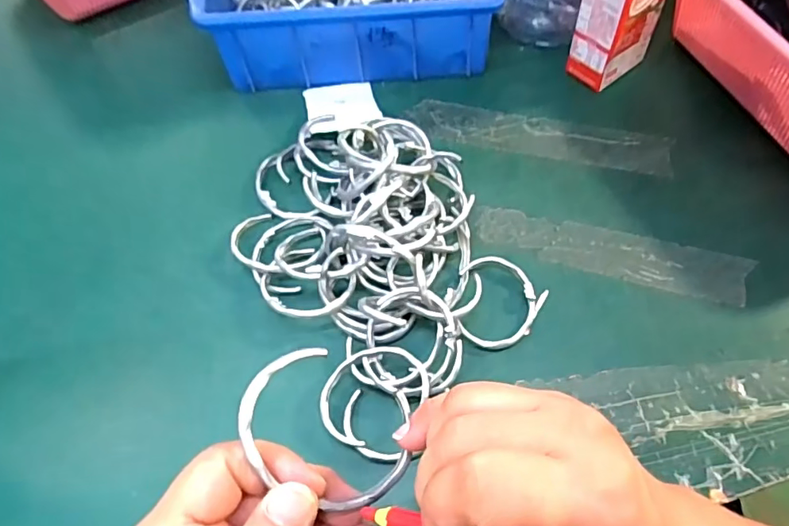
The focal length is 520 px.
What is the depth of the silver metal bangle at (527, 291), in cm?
36.3
